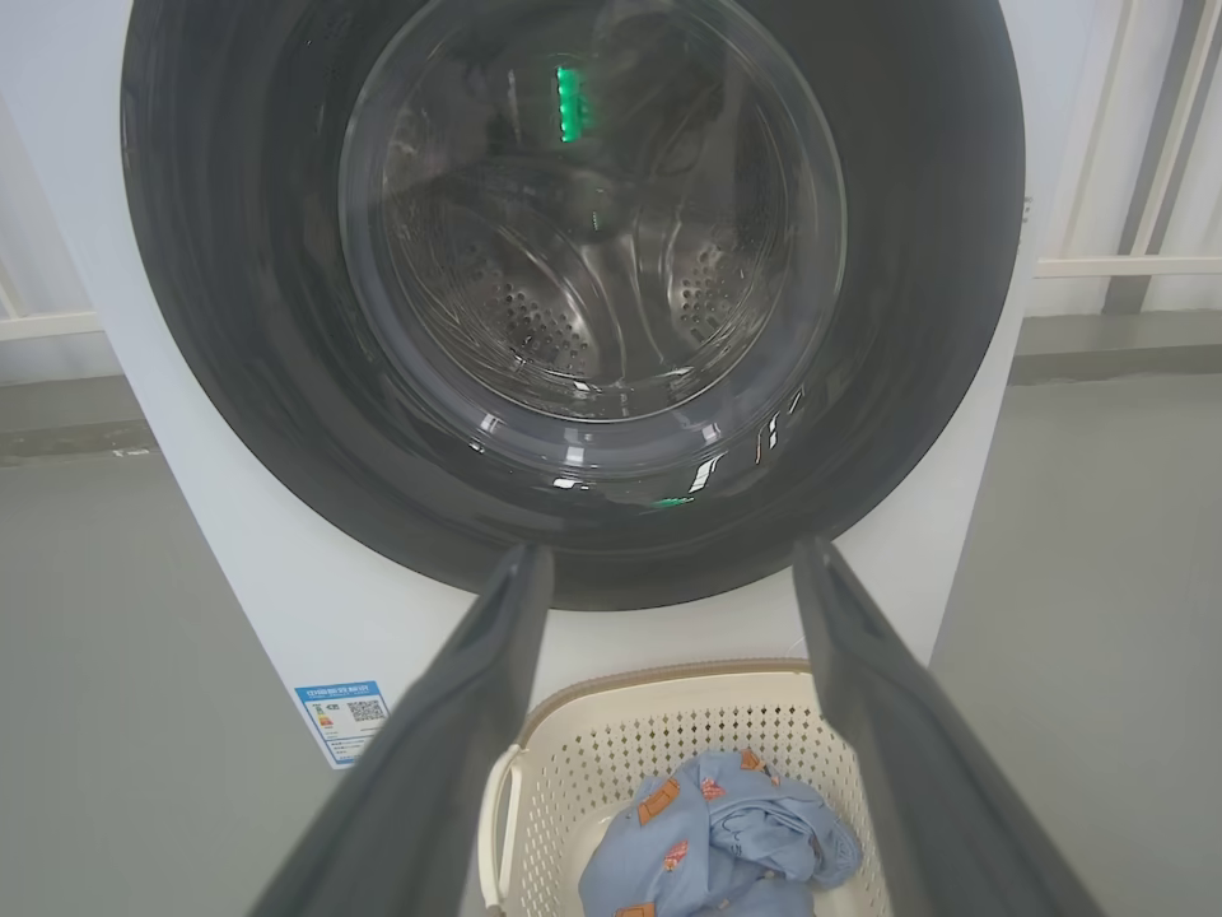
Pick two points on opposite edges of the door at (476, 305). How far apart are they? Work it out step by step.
Real size ≈ 45.2 cm
Edges: (159, 305), (1001, 305)
Size in the image = 1001 − 159 = 842 px
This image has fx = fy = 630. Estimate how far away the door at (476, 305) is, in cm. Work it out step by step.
Depth = focal length × real size ÷ size in the image = 630 × 45.2 ÷ 842 = 33.8 cm
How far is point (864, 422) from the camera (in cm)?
39.7
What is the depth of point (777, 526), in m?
0.425
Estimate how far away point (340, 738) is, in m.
0.515
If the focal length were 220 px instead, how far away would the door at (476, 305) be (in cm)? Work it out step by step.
Depth = focal length × real size ÷ size in the image = 220 × 45.2 ÷ 842 = 11.8 cm
